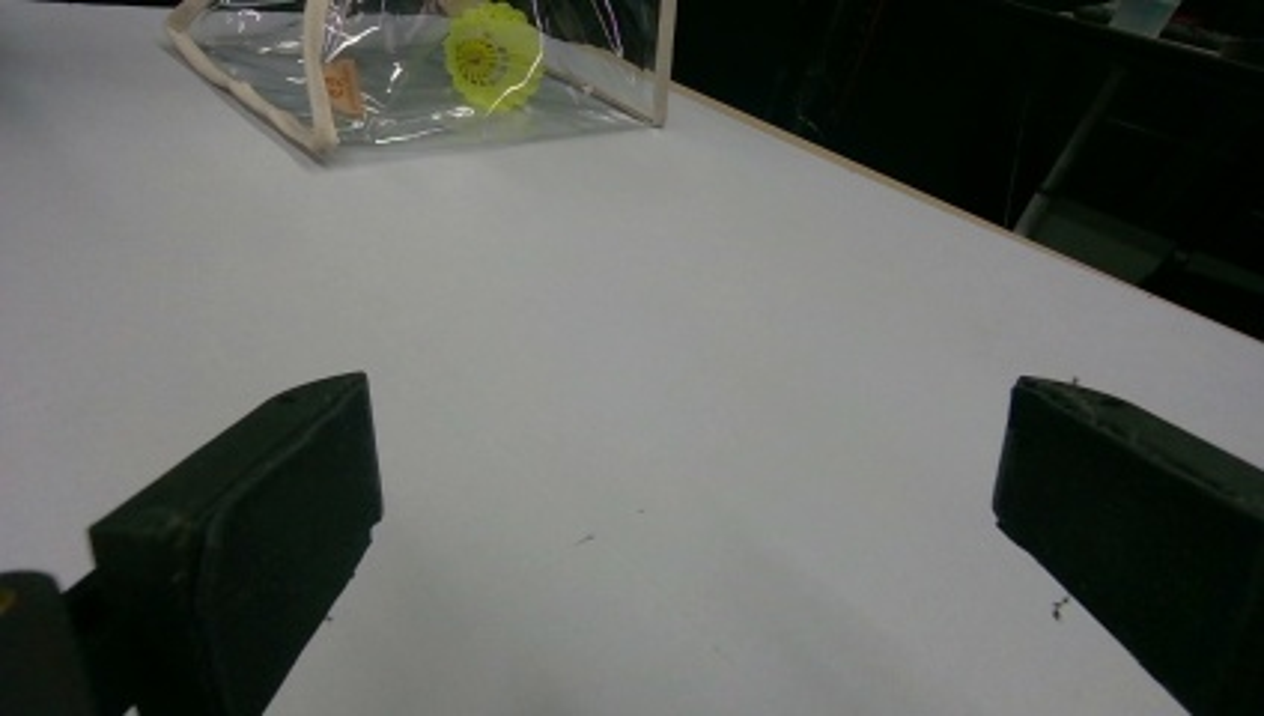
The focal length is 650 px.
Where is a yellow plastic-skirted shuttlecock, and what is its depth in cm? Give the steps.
Position in the image: (493, 52)
Endpoints: (445, 56), (541, 56)
Size in the image = 541 - 445 = 96 px
Physical size ≈ 6.8 cm
Depth = focal length · physical size / size in the image = 650 · 6.8 / 96 = 46.0 cm
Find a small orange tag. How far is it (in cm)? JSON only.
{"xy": [341, 70], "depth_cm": 33.7}
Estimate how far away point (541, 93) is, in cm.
47.3
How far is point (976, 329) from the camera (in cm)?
30.8
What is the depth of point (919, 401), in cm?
25.0
